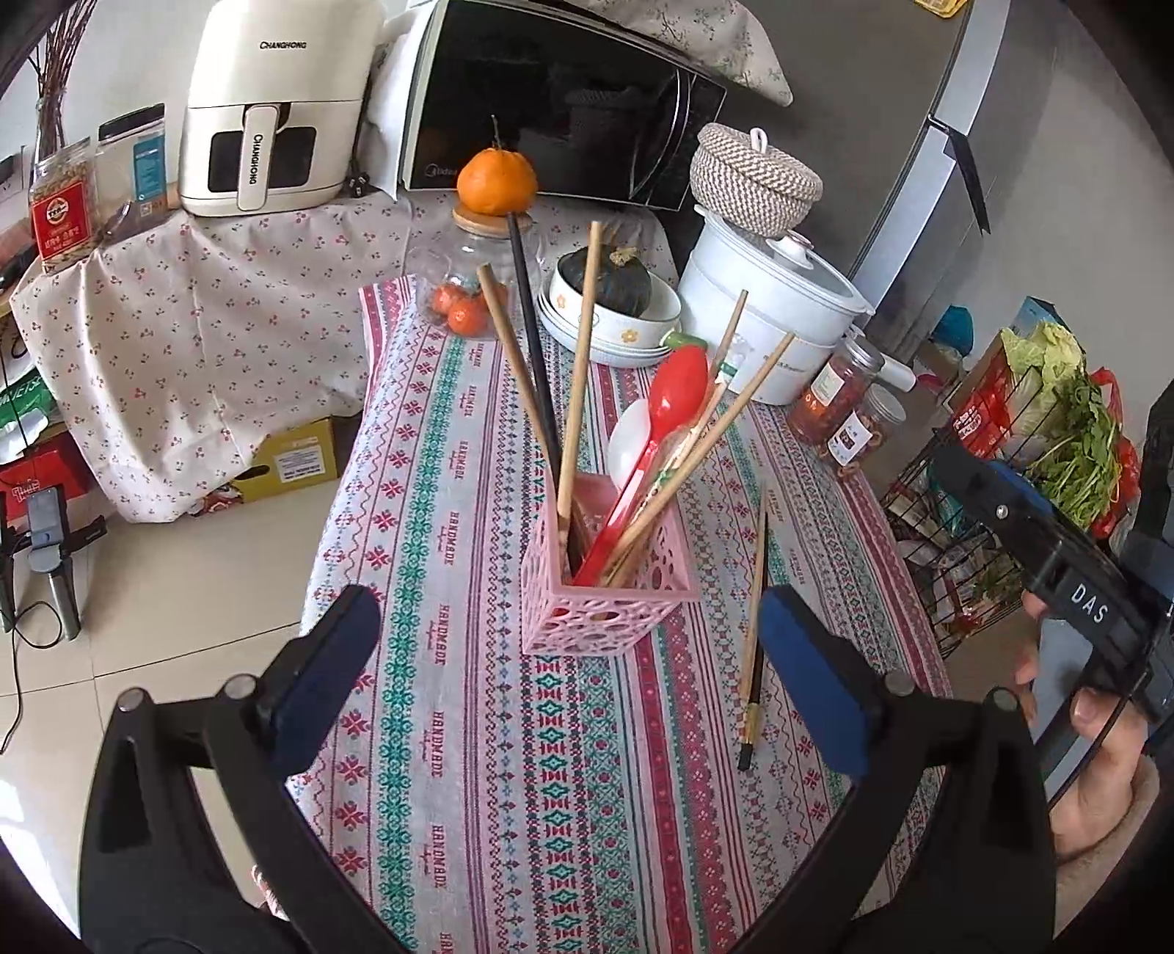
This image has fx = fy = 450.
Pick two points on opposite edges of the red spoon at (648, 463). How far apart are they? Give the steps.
Actual size: about 12.3 cm
Edge pixels: (609, 561), (696, 345)
Size in the image = sqrt((696 - 609)^2 + (561 - 345)^2) = 233 px
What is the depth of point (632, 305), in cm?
44.5
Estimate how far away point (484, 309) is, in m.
0.450
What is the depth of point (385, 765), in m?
0.193
